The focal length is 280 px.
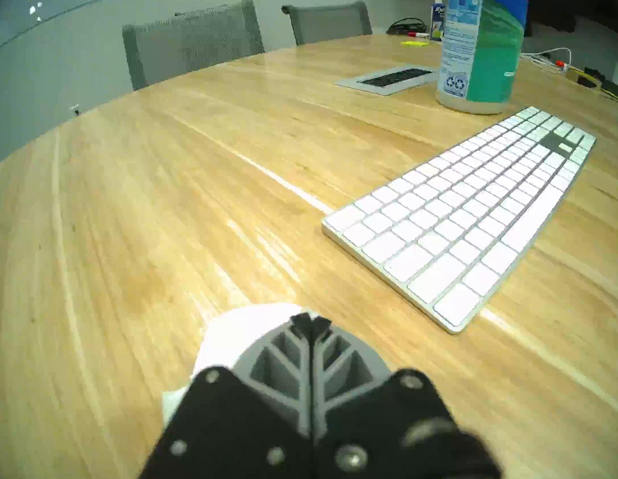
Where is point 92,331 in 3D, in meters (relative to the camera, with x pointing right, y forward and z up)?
(-0.136, 0.155, -0.057)

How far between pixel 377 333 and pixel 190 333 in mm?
105

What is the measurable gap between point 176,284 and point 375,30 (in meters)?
1.694

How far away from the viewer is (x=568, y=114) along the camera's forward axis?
0.381 meters

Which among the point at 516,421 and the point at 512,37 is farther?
the point at 512,37

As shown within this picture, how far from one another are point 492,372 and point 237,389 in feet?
0.408

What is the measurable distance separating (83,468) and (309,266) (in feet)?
0.551

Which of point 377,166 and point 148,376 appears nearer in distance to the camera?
point 148,376

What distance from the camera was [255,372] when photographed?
0.085 m

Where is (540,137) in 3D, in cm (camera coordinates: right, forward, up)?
(27.9, 29.1, 12.4)

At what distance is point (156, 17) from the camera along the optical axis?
1.813 metres

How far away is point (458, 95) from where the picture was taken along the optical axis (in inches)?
14.06

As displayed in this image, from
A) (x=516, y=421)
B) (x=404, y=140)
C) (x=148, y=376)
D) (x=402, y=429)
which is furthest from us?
(x=404, y=140)

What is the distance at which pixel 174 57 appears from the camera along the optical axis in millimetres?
834

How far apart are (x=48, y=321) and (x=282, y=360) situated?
0.189 metres

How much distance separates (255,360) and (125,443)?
94mm

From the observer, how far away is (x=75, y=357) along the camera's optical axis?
143mm

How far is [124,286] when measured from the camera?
0.594 ft

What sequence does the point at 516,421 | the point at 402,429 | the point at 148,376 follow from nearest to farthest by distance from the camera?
the point at 402,429 → the point at 516,421 → the point at 148,376

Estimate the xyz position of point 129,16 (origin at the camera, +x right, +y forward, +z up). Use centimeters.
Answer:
(-133.0, 168.5, 166.0)

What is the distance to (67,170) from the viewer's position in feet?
1.117

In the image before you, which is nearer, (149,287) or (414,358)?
(414,358)

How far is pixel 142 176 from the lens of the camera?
0.294 meters
